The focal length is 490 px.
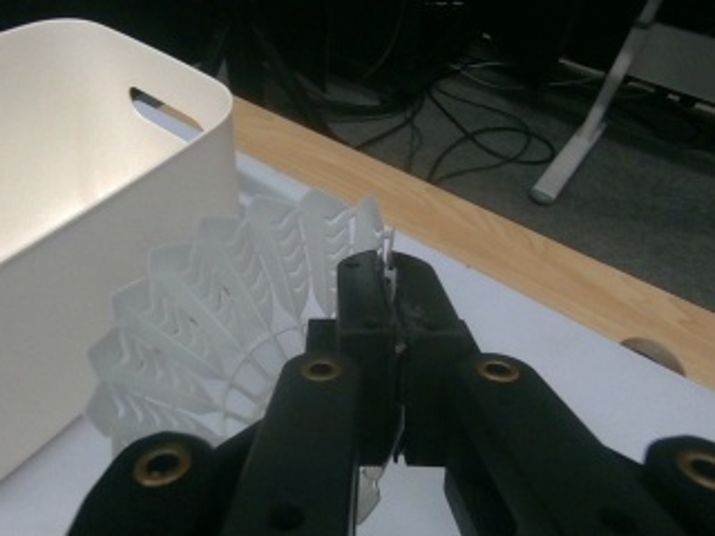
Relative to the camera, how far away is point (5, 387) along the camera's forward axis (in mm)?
224

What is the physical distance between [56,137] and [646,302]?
498mm

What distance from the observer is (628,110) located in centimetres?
175.4

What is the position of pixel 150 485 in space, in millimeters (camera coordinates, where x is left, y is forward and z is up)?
(23, 54, -25)

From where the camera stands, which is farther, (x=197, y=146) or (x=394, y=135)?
(x=394, y=135)

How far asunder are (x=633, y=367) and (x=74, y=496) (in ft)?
1.219

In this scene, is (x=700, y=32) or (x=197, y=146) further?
(x=700, y=32)

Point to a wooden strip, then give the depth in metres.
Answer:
(575,269), 0.439 metres

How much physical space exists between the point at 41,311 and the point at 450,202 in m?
0.368

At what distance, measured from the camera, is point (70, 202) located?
0.394 m

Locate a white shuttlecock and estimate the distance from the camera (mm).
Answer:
(217, 324), 161 mm

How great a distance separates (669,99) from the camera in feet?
5.932

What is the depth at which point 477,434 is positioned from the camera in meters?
0.064

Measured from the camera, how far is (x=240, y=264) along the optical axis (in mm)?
163

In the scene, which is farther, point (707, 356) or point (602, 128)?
point (602, 128)

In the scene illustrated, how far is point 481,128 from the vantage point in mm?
1659

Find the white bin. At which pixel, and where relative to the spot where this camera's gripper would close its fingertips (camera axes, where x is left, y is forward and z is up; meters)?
(3, 224), offset (0.277, 0.246, 0.040)

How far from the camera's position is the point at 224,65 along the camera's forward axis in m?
1.505

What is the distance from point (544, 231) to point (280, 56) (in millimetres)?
930

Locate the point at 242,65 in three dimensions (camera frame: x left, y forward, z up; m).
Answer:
(0.360, 1.495, 0.632)
